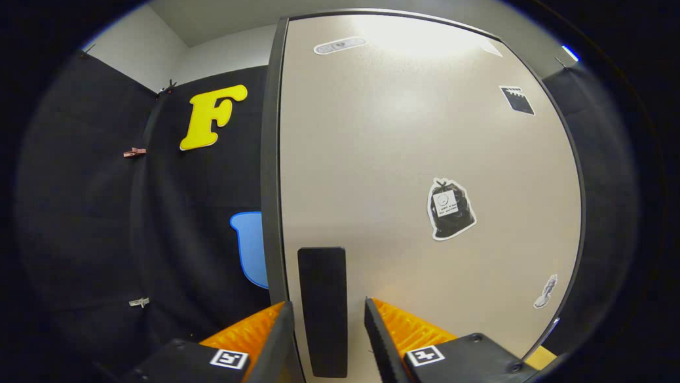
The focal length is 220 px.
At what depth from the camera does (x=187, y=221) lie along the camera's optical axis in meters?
0.541

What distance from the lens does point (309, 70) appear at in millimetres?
164

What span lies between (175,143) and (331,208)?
0.751 meters

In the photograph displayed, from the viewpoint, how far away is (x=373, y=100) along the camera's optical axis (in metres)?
0.154

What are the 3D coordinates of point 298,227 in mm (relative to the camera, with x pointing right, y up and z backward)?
(-29, -28, -143)

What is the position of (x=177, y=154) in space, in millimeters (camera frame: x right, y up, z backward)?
(-562, 161, -567)

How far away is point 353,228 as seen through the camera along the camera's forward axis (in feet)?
0.463

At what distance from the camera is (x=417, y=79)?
0.154 metres

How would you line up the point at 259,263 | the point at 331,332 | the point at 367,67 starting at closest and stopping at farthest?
1. the point at 331,332
2. the point at 367,67
3. the point at 259,263

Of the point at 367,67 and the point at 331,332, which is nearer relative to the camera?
the point at 331,332

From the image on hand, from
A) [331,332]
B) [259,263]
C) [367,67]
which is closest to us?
[331,332]

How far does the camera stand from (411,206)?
14.1cm

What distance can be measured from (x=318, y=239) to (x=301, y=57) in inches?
7.63

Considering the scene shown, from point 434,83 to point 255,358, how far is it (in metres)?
0.244

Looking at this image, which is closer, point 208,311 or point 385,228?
point 385,228

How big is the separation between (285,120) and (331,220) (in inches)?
3.78

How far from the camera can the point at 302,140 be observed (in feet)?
0.503

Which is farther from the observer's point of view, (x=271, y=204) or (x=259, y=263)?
(x=259, y=263)

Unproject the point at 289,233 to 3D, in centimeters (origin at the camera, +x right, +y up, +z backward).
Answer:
(-3.5, -3.3, -14.2)

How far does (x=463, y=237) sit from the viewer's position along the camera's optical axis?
135 millimetres

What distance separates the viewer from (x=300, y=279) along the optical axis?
13.1cm

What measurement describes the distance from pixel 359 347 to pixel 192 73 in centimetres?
119.1

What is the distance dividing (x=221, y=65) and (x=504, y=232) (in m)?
1.125
